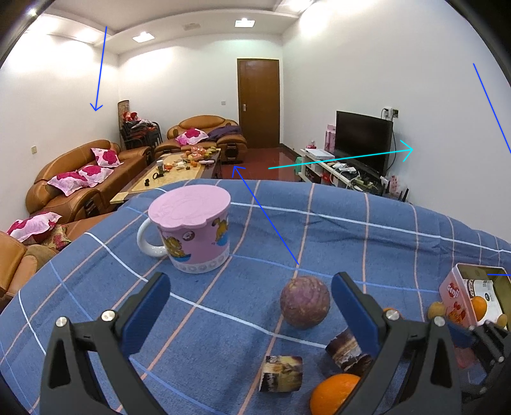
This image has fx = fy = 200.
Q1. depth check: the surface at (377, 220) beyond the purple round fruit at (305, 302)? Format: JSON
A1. {"value": true}

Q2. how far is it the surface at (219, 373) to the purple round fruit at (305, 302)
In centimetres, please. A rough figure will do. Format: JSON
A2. {"value_cm": 10}

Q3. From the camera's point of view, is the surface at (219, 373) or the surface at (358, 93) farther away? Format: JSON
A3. {"value": "surface at (358, 93)"}

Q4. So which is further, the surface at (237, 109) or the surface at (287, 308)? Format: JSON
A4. {"value": "surface at (237, 109)"}

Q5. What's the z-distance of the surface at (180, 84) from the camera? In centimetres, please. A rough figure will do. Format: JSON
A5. {"value_cm": 314}

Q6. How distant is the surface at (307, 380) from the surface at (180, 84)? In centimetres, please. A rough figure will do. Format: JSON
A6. {"value_cm": 443}

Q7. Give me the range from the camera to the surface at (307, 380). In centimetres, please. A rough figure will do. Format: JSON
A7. {"value_cm": 12}

